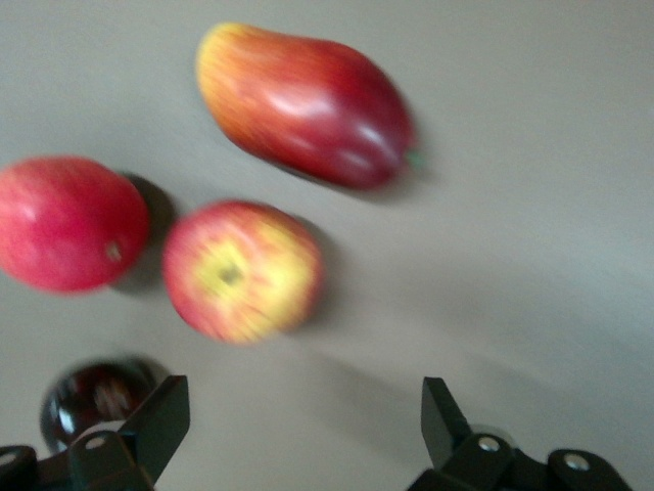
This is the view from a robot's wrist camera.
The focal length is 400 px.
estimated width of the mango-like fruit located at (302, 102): 6.0 centimeters
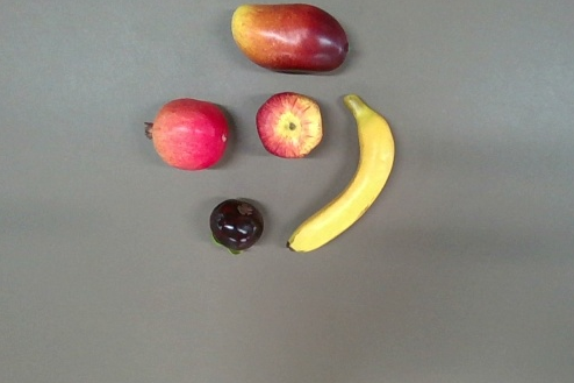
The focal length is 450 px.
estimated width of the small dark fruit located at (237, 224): 5.9 centimeters
